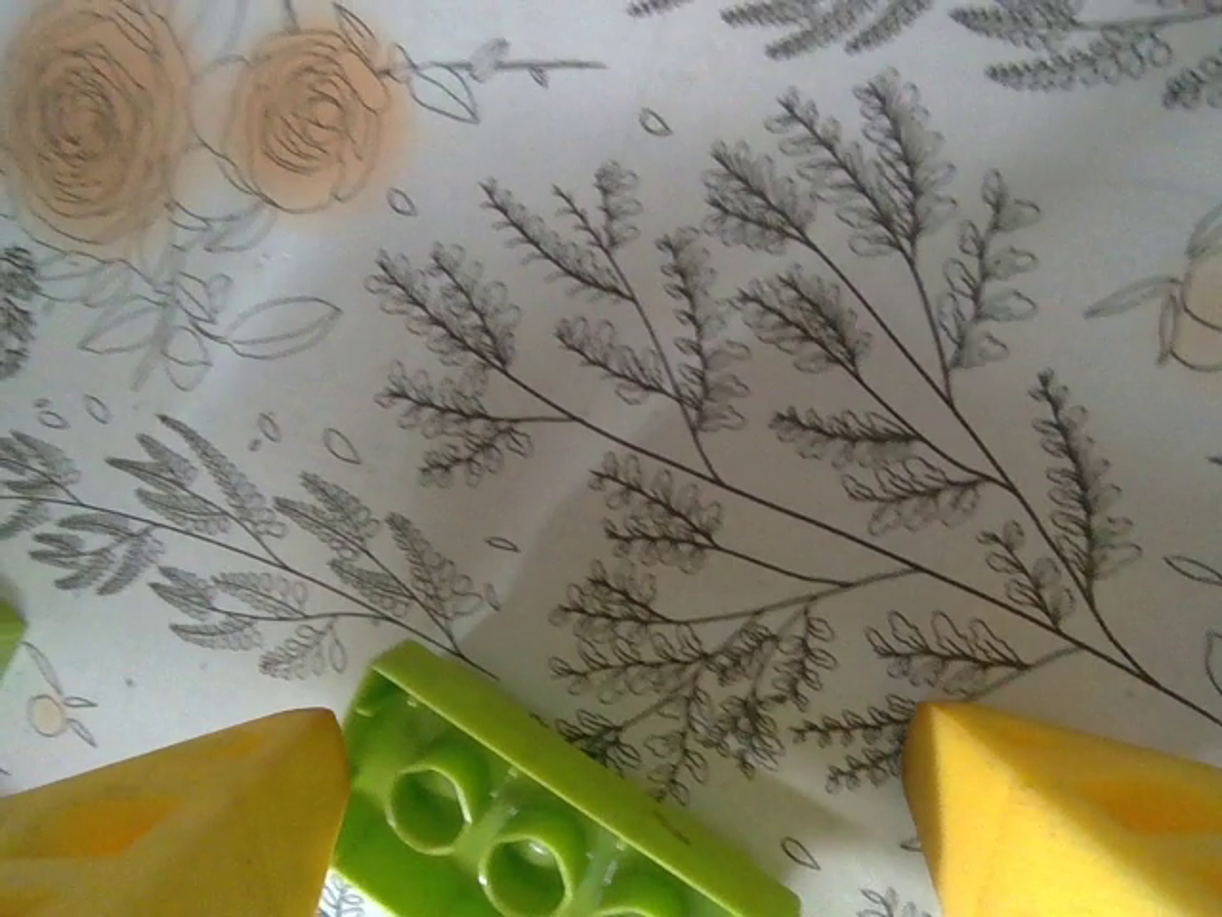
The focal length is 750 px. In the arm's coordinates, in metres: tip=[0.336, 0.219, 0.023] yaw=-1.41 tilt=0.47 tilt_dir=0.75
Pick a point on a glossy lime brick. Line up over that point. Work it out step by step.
Glossy lime brick: pixel (482, 816)
Where the gripper would land: (645, 710)
Offset right in the image ≈ -0.020 m
Offset up in the image ≈ -0.013 m
Image right, in the arm's axes = (cos(yaw), sin(yaw)) = (cos(-1.41), sin(-1.41)) = (0.160, -0.987)
Image up, in the arm's axes = (-sin(yaw), cos(yaw)) = (0.987, 0.160)
Move = offset right · image right + offset up · image up = -0.020 · (0.160, -0.987) + (-0.013) · (0.987, 0.160) = (-0.016, 0.018) m
Goal = tip + move = (0.336, 0.219) + (-0.016, 0.018) = (0.320, 0.237) m
Distance to move = √((-0.016)² + 0.018²) = 0.024 m
Lined up to begin with (within 0.02 m)? 0.024 ≥ 0.02, so no
